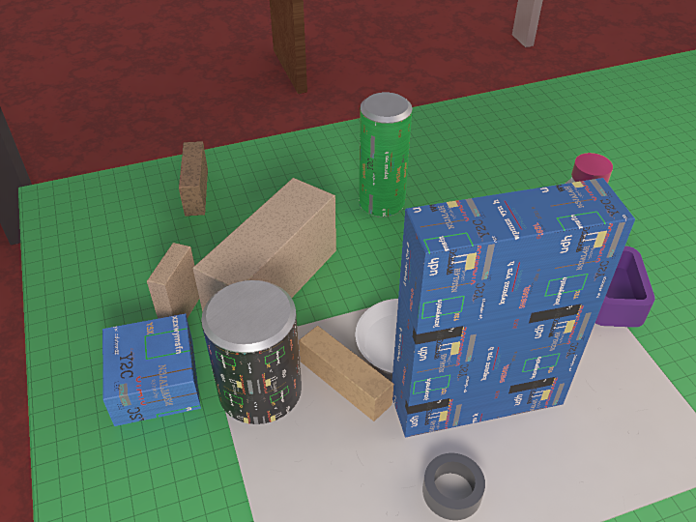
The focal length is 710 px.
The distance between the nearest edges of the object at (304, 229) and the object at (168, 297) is 2.0 centimeters.
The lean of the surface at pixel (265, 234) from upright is 90 degrees.
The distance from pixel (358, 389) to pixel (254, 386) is 9.0 centimeters.
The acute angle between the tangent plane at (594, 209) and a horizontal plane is 0 degrees.
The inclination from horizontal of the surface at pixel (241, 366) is 90 degrees.
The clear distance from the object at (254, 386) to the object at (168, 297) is 7.1 centimeters.
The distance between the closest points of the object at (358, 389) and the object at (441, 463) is 6.5 centimeters.
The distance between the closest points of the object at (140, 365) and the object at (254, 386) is 1.7 centimeters.
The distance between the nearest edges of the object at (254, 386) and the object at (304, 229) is 1.6 centimeters.
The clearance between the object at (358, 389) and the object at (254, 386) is 1.0 centimeters.
